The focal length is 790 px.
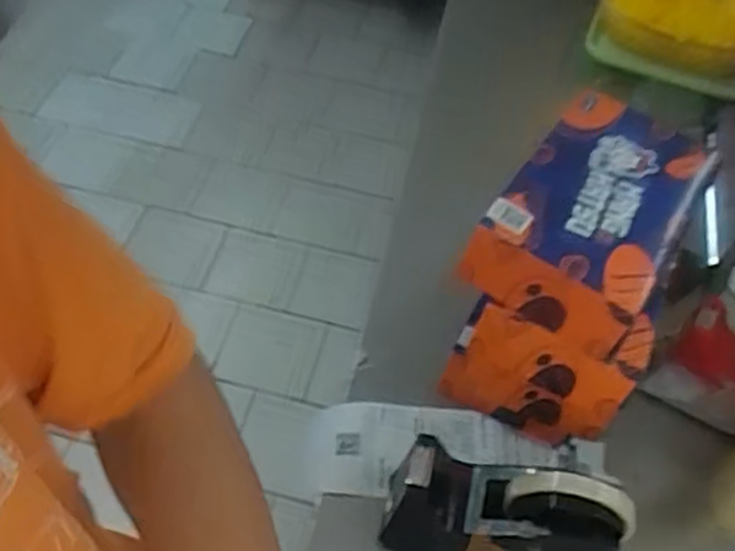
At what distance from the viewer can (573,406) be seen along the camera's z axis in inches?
22.00

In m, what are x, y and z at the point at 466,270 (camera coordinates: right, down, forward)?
(0.067, -0.003, 0.537)

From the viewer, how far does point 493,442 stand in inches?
25.25

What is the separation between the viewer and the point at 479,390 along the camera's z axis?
617 millimetres

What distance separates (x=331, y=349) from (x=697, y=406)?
117.3cm

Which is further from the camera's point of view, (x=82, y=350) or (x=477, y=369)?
(x=477, y=369)

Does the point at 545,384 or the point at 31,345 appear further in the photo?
the point at 545,384

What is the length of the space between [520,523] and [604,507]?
56 mm

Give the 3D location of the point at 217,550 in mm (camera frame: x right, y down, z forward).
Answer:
(-79, 146, 415)

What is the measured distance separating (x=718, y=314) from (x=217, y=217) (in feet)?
4.923

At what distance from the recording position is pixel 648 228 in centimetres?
50.9

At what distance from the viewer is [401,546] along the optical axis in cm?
57.2

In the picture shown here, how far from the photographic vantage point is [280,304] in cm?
181.0

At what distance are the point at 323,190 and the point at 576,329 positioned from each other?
5.068 ft

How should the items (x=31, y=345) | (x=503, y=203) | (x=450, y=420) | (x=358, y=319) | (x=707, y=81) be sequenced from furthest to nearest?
(x=358, y=319) → (x=707, y=81) → (x=450, y=420) → (x=503, y=203) → (x=31, y=345)

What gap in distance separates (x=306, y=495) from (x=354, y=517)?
1.63 inches

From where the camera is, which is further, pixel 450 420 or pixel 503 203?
pixel 450 420

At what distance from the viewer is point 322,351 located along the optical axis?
178.8 cm

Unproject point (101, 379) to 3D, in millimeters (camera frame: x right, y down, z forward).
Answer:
(-129, 50, 378)

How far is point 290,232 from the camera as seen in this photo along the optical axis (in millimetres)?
1960

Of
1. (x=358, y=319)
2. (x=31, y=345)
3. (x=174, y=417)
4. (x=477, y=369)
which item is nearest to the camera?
(x=31, y=345)

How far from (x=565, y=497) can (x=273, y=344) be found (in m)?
1.333

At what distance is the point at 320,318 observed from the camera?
5.894ft
